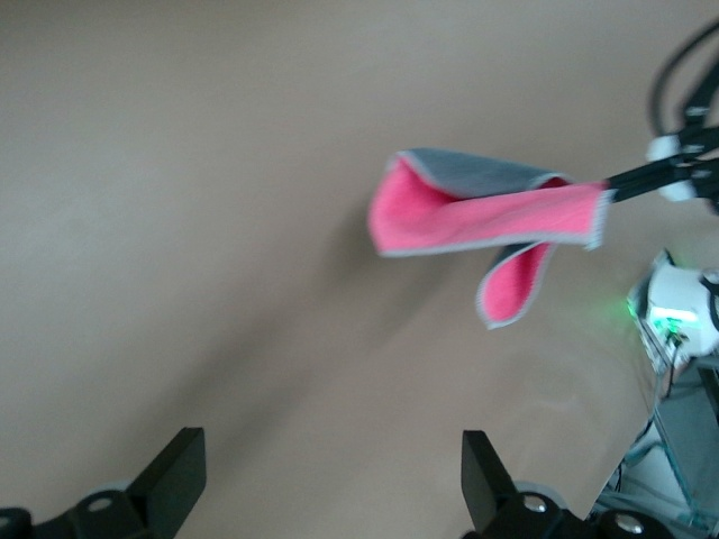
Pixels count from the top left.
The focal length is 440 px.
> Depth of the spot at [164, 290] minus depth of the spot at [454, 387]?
-20.0cm.
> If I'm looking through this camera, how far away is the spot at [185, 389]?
Roughly 49.6cm from the viewpoint.
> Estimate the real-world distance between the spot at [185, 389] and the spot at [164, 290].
roughly 11.6cm
